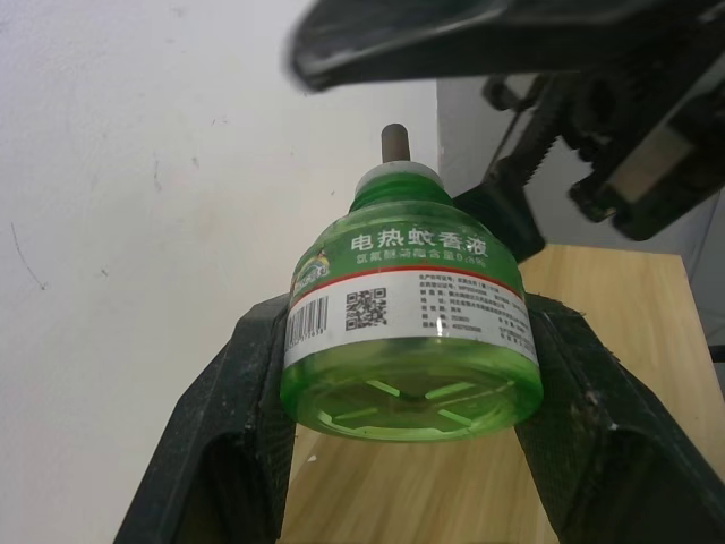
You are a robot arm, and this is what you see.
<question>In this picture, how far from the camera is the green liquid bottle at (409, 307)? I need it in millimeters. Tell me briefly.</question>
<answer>About 61 mm from the camera.</answer>
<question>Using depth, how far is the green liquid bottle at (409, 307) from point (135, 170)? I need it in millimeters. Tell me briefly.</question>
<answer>Looks like 208 mm.</answer>
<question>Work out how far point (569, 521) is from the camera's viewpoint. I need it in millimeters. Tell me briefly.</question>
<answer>65 mm or so.</answer>
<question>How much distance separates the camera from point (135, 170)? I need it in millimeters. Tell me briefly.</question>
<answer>Around 222 mm.</answer>
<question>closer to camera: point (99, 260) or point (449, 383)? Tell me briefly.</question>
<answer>The closer one is point (449, 383).</answer>
